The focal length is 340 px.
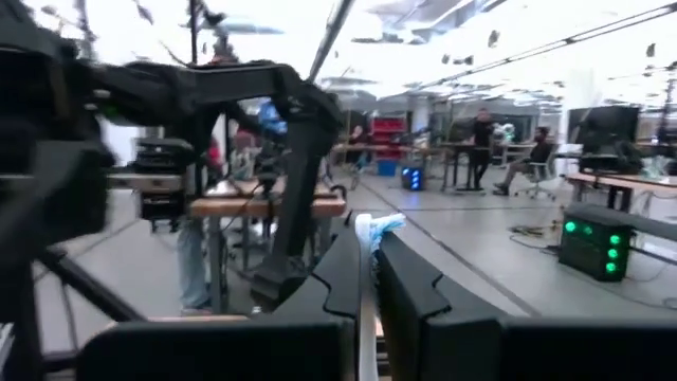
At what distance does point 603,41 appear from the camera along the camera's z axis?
170.54 inches

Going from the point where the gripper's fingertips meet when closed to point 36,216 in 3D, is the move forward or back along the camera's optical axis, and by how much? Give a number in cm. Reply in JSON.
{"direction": "forward", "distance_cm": 4.8}

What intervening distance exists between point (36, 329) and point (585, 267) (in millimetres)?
3676

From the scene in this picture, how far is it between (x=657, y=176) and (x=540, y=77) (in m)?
2.552

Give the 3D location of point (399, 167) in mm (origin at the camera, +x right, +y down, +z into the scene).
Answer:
(1062, -338, 5879)

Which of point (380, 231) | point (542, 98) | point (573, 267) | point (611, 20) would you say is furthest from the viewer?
point (542, 98)

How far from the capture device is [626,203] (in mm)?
3065

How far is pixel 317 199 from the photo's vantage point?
1.918 metres

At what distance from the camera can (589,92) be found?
4.514 m

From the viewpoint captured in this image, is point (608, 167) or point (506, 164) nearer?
point (608, 167)

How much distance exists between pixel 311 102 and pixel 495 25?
18.431 feet

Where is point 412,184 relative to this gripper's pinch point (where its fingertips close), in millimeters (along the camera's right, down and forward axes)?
(1283, -67, 5832)

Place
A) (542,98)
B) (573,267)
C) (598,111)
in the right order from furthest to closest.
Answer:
(542,98)
(598,111)
(573,267)

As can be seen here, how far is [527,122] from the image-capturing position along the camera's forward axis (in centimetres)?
528.8

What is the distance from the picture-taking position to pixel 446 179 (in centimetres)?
587.9

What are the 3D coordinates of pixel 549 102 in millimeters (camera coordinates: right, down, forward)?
(3151, -1266, 5049)

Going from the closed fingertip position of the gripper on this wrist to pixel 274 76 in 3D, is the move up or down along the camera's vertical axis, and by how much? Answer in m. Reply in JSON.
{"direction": "up", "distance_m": 0.154}

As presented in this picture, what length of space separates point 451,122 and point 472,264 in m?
3.001

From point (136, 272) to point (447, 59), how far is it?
495.7cm

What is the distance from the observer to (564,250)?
3202mm

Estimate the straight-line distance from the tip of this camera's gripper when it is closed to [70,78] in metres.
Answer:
0.224

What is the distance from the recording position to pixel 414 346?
6.7 centimetres

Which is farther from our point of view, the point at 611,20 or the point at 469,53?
the point at 469,53

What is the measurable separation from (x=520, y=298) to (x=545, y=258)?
3.434 ft

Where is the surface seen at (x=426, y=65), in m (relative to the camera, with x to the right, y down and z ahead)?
(1.397, -1.908, 5.333)

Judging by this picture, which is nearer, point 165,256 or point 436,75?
point 165,256

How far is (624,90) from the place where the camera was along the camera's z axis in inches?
169.12
